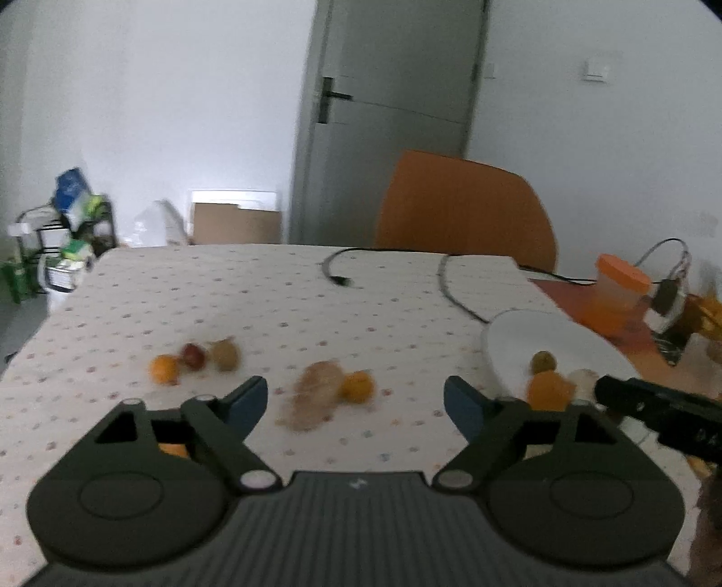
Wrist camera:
The surface at (270, 179) appears at a camera distance of 158.2 cm.
The surface at (141, 307) appears at a camera distance of 32.5 cm.
The surface at (218, 460) appears at a camera distance of 6.5 cm.
The surface at (294, 198) appears at a camera distance of 164.2 cm.
The surface at (315, 66) appears at a camera distance of 130.1 cm.
The surface at (451, 521) appears at a camera distance of 4.7 cm.
The surface at (315, 66) lies at a distance from the surface at (593, 267) of about 145.4 cm.
Relative to the camera, the surface at (593, 267) sits at a depth of 90.6 cm.
